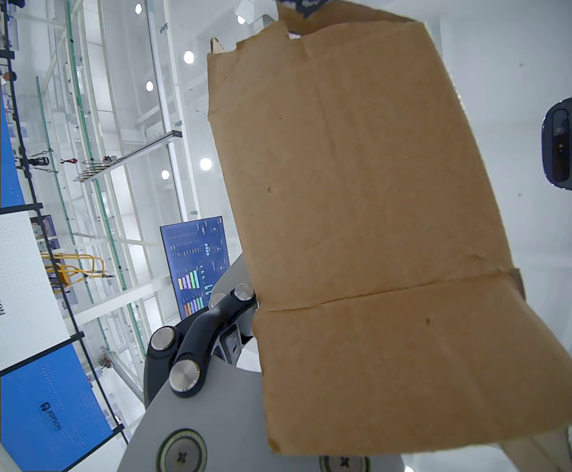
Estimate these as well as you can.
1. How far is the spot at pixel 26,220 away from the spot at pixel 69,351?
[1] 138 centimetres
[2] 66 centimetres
1
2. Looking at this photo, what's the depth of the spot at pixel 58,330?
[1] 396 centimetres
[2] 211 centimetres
2
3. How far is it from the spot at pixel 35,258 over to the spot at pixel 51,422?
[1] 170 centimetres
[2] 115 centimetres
1
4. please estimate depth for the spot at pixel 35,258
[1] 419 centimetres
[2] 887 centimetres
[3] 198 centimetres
3
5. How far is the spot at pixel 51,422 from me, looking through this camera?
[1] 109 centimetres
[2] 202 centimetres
2
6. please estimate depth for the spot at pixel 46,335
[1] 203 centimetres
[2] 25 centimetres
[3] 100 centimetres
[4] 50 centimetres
1
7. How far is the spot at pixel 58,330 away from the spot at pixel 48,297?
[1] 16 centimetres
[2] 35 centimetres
2
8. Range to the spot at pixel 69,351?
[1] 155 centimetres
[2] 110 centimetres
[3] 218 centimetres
3
